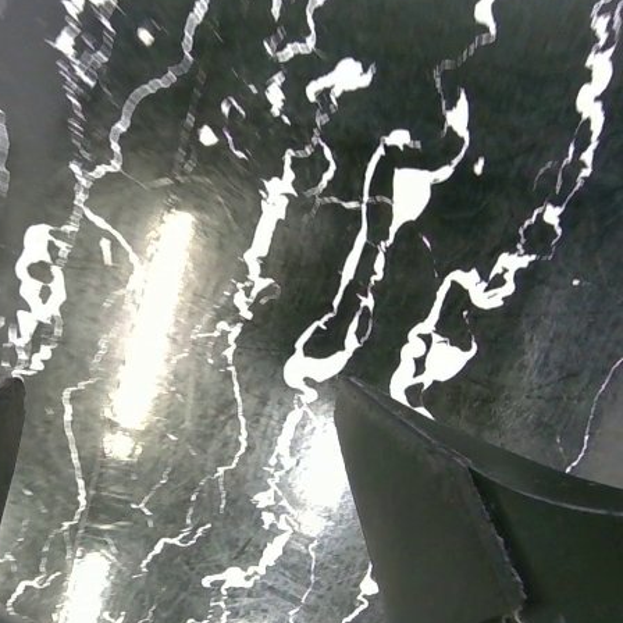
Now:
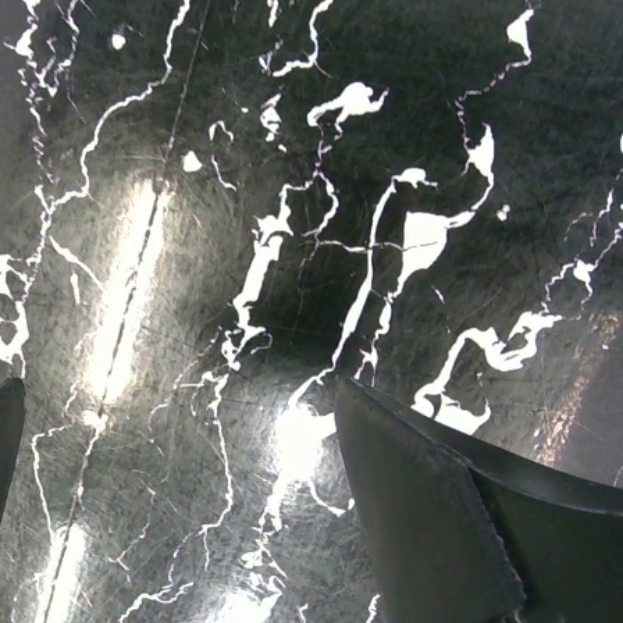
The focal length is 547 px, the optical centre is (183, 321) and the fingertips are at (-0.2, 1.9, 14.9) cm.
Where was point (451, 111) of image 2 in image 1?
[430, 81]
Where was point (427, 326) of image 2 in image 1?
[416, 270]
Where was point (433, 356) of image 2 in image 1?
[422, 298]
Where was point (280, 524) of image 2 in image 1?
[289, 463]
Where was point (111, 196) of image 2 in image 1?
[138, 169]
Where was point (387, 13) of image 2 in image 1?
out of view
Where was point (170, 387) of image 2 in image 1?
[189, 337]
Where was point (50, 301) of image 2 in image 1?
[83, 264]
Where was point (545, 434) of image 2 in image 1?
[528, 366]
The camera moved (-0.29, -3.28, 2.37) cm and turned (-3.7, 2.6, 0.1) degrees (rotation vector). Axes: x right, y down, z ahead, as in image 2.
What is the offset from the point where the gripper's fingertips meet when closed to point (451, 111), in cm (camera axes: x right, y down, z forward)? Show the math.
Same point in image 1: (430, 81)
Lens distortion: small
Without the rotation = (430, 81) rotated by (3.7, -2.6, -0.1) degrees = (407, 42)
Shift in y = 42 - 111 = -69 px
Pixels from centre = 42 - 321 = -279 px
Depth = (focal length · move down - pixels from centre · move ahead) / shift = (547 · (-3.28) - (-279) · 2.37) / (-69) = (-1794.16 - (-661.23)) / (-69) = -1132.93 / (-69) = 16.4 cm
Right of the camera = (x - centre x) · depth / focal length = (451 - 183) · 16.4 / 547 = 8.0 cm
Down from the camera = (y - centre y) · depth / focal length = (111 - 321) · 16.4 / 547 = -6.3 cm
From the fingertips = (right, down, depth) - fingertips = (8.0, -6.3, 16.4) - (-0.2, 1.9, 14.9) = (8.2, -8.2, 1.5) cm
Would closing now pinch that exact spot? no
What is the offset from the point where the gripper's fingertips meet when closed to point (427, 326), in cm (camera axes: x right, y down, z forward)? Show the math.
Same point in image 1: (416, 270)
Lens distortion: small
Without the rotation = (416, 270) rotated by (3.7, -2.6, -0.1) degrees = (389, 235)
Shift in y = 235 - 326 = -91 px
Pixels from centre = 235 - 321 = -86 px
Depth = (focal length · move down - pixels from centre · move ahead) / shift = (547 · (-3.28) - (-86) · 2.37) / (-91) = (-1794.16 - (-203.82)) / (-91) = -1590.34 / (-91) = 17.5 cm
Right of the camera = (x - centre x) · depth / focal length = (427 - 183) · 17.5 / 547 = 7.8 cm
Down from the camera = (y - centre y) · depth / focal length = (326 - 321) · 17.5 / 547 = 0.2 cm
From the fingertips = (right, down, depth) - fingertips = (7.8, 0.2, 17.5) - (-0.2, 1.9, 14.9) = (8.0, -1.7, 2.6) cm
Would closing now pinch that exact spot? no
